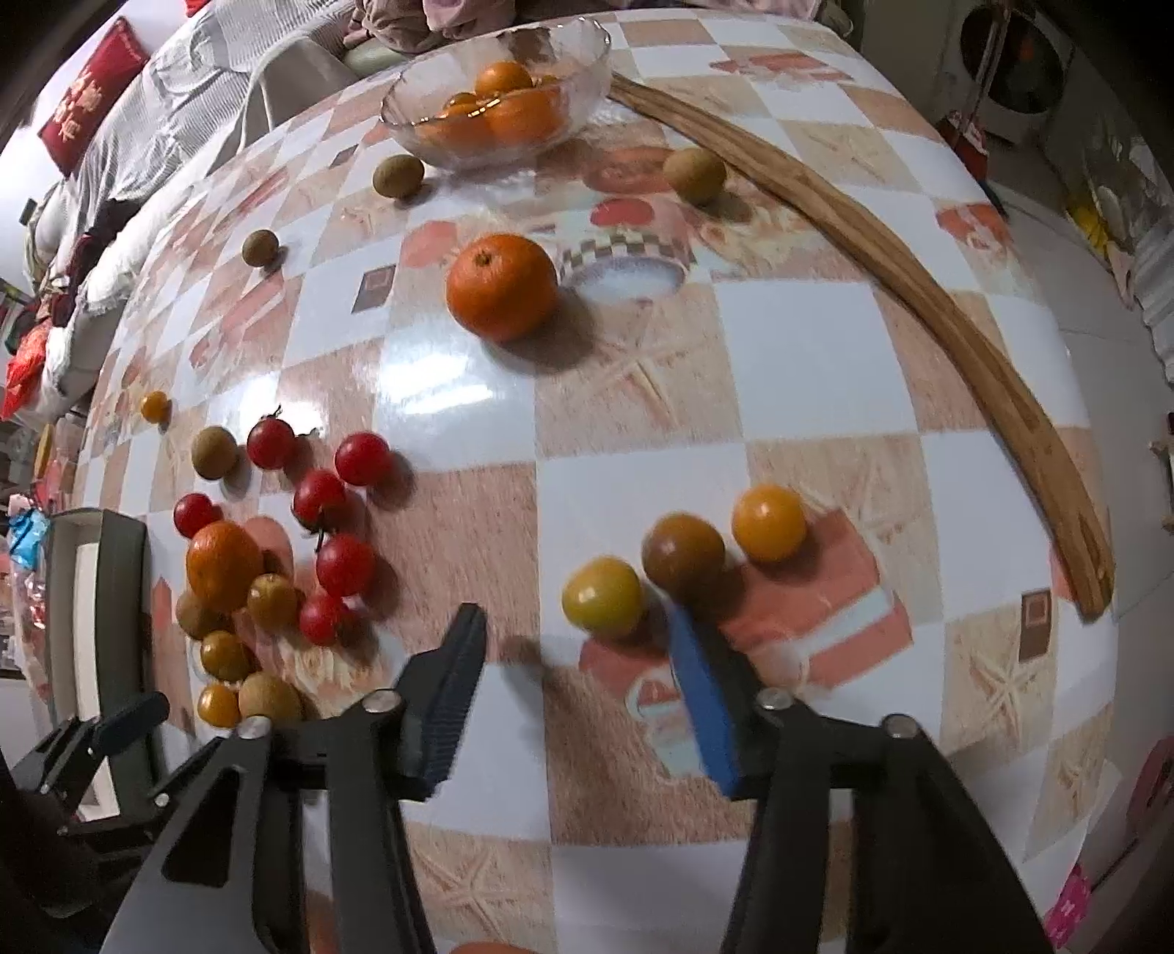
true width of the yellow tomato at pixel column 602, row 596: 23 mm
